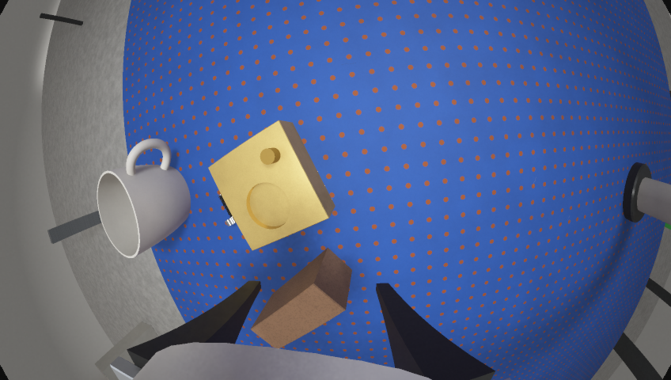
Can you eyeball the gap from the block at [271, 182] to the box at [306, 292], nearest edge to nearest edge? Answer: about 0.034 meters
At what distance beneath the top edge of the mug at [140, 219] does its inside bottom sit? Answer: about 0.079 meters
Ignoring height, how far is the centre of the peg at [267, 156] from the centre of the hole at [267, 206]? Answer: about 0.042 meters
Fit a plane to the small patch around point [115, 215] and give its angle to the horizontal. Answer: about 89°
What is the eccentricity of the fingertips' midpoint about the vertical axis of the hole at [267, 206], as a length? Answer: about 0.060 meters
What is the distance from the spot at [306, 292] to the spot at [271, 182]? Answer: about 0.089 meters
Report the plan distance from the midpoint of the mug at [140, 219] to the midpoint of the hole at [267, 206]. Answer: about 0.154 meters
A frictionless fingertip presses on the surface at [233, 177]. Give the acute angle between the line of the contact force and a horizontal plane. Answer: about 90°
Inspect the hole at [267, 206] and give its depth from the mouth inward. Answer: about 0.006 meters
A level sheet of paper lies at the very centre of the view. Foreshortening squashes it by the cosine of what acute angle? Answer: about 15°
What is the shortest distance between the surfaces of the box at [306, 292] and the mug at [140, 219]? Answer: about 0.127 meters
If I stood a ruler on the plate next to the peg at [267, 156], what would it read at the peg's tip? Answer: about 0.011 meters
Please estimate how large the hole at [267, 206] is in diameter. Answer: about 0.039 meters
